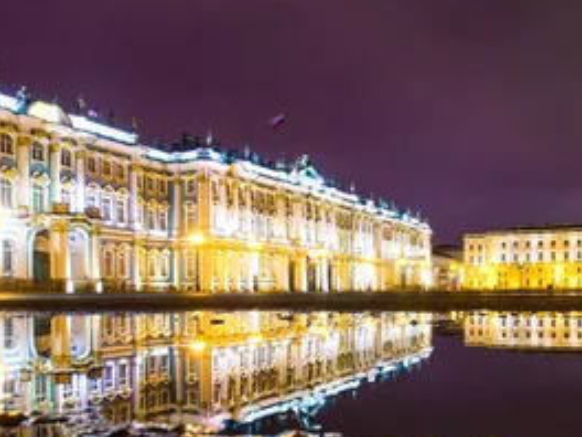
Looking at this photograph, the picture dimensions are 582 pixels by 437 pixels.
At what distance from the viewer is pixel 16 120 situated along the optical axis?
158 ft

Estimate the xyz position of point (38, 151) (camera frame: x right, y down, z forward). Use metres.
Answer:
(-17.90, -4.53, 50.19)

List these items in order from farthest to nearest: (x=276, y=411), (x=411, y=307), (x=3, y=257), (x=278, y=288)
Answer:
1. (x=278, y=288)
2. (x=3, y=257)
3. (x=411, y=307)
4. (x=276, y=411)

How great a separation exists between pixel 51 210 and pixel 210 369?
42.6 metres

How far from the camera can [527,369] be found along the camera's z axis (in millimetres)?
9161

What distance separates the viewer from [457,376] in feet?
28.8

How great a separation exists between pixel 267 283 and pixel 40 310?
43162mm

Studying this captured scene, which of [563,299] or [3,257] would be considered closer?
[563,299]

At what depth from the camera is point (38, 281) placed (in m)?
47.9

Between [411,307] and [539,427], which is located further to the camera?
[411,307]

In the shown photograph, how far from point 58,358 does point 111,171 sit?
155 feet

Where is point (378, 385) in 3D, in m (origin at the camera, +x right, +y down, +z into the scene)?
(1.14, 2.17, 8.14)

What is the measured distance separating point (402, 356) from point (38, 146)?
44.4m

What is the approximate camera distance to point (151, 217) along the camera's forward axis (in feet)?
199

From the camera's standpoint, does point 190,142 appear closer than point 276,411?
No

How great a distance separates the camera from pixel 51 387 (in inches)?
331

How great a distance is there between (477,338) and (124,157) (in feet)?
159

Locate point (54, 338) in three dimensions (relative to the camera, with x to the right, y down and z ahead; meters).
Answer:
(-5.35, 2.82, 15.34)

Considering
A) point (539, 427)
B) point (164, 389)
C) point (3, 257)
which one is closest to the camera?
point (539, 427)

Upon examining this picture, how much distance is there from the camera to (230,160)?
6769cm

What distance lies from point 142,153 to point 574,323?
155ft

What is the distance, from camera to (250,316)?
79.2 ft

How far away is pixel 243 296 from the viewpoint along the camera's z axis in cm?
4456
